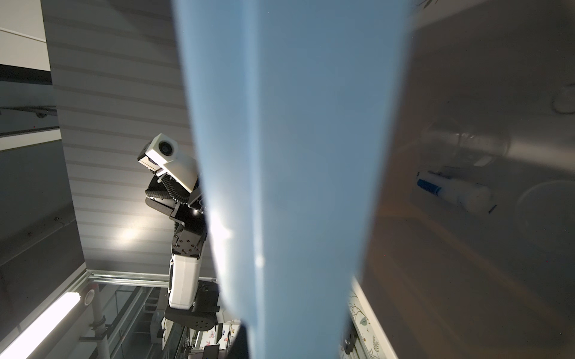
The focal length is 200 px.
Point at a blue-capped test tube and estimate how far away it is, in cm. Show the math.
Pixel: (451, 191)
Edges: (452, 203), (458, 179)
Span in pixels = sqrt((458 - 452)**2 + (203 - 179)**2) = 25 px
True span ~ 2.9 cm
Depth = focal length * true span / span in pixels = 200 * 2.9 / 25 = 23.2 cm
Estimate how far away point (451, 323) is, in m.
0.171
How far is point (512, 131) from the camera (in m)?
0.227
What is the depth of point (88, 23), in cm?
58.2
